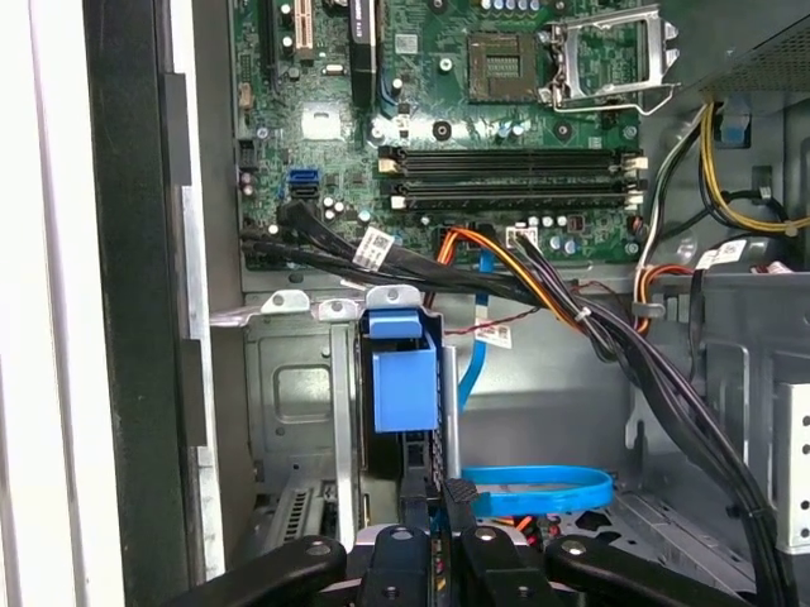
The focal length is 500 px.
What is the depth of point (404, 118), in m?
0.30
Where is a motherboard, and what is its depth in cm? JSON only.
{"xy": [398, 114], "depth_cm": 29.7}
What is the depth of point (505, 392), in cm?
33.1
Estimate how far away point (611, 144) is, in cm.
31.1
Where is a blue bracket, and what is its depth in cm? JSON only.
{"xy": [403, 372], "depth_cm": 16.3}
